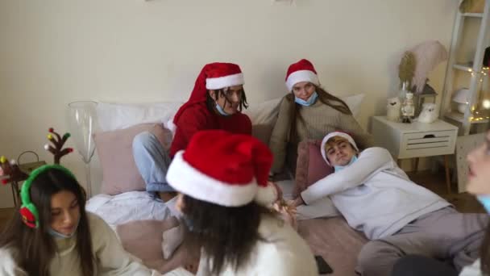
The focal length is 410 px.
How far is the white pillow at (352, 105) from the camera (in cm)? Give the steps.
Opposite edges: (341, 98), (363, 98)
True size: about 14.5 cm
Size in the image = 363 - 341 = 22 px
Distance from the camera = focal length * true size / size in the image = 410 * 14.5 / 22 = 270.2 cm
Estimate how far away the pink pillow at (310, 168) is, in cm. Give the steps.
Opposite edges: (304, 139), (298, 195)
True size: about 29.4 cm
Size in the image = sqrt((304 - 298)^2 + (195 - 139)^2) = 56 px
Distance from the camera = focal length * true size / size in the image = 410 * 29.4 / 56 = 215.2 cm
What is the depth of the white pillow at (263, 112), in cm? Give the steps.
Opposite edges: (244, 111), (279, 103)
True size: about 22.3 cm
Size in the image = sqrt((279 - 244)^2 + (111 - 103)^2) = 36 px
Distance from the camera = focal length * true size / size in the image = 410 * 22.3 / 36 = 254.0 cm
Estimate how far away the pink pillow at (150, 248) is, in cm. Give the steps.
Opposite edges: (122, 245), (198, 245)
True size: about 32.6 cm
Size in the image = 198 - 122 = 76 px
Distance from the camera = focal length * true size / size in the image = 410 * 32.6 / 76 = 175.9 cm
